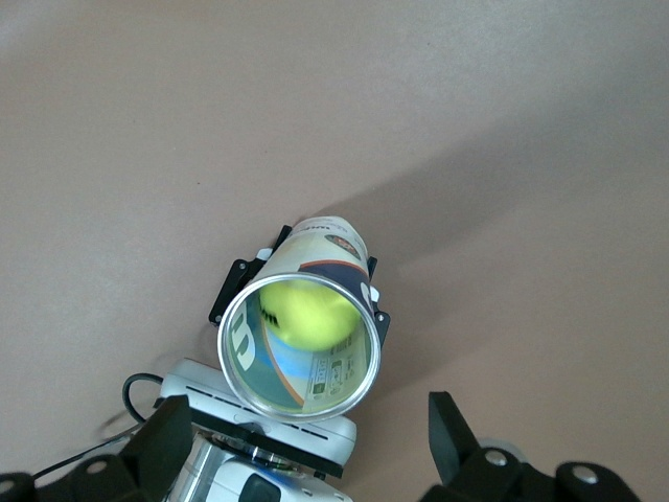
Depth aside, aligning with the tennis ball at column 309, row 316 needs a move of 0.4 cm to the left and 1.5 cm up.
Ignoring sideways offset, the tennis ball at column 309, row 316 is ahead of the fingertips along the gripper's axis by 7.0 cm.
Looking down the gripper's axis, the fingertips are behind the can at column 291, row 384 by 5.6 cm.
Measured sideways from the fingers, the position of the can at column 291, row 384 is 1.4 cm to the left.
